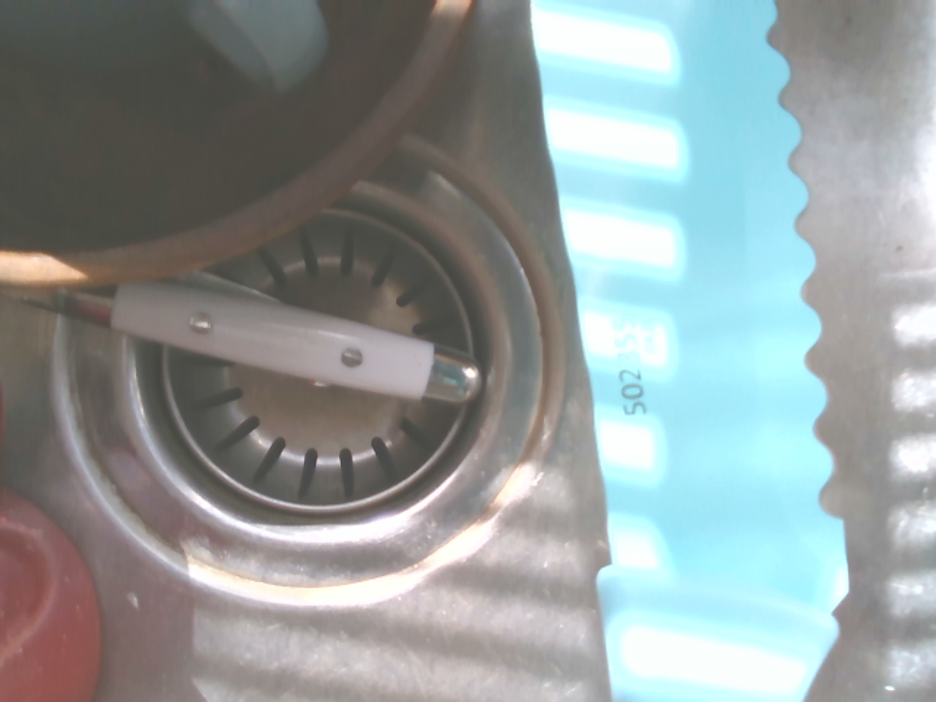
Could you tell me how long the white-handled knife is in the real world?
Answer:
Somewhere around 8 cm.
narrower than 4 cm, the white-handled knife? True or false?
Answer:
True.
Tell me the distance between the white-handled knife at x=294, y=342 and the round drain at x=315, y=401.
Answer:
2 cm
